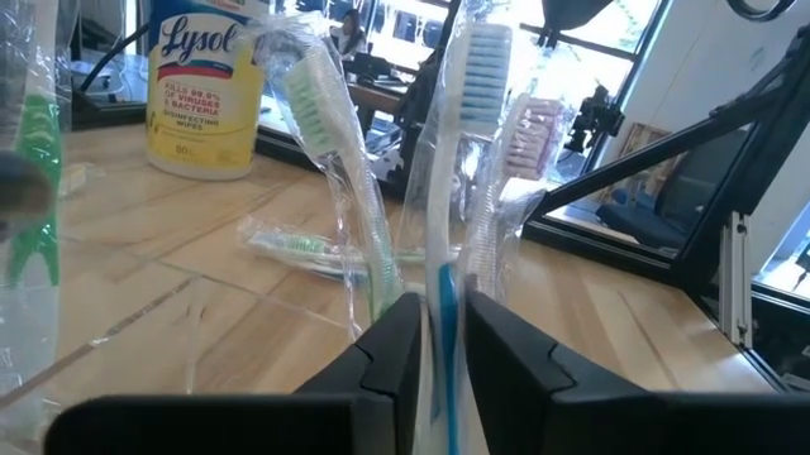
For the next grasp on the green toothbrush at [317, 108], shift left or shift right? I'd say left.
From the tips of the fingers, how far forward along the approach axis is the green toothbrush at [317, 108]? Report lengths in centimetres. About 2.6 centimetres.
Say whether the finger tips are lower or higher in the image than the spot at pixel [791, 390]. In the image, the finger tips appear higher than the spot at pixel [791, 390].
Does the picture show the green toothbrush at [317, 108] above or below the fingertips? In the picture, the green toothbrush at [317, 108] is above the fingertips.
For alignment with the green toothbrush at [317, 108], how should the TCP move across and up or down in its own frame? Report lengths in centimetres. It's 3.6 centimetres to the left and 4.8 centimetres up.
